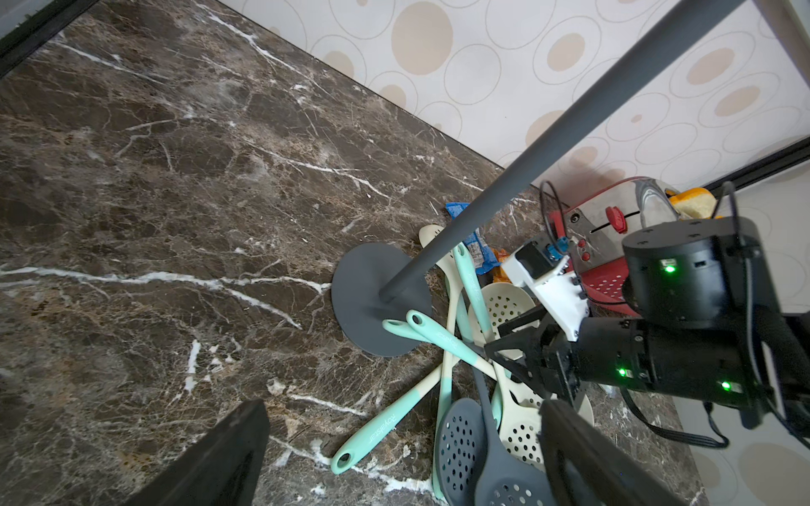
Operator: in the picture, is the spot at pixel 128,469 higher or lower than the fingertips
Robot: Lower.
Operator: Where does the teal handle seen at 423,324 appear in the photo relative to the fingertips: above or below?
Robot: Above.
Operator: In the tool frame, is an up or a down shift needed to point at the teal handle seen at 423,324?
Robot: down
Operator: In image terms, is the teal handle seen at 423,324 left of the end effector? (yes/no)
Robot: No.
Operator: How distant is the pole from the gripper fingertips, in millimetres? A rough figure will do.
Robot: 170
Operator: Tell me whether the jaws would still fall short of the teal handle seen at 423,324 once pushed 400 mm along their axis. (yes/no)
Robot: No.
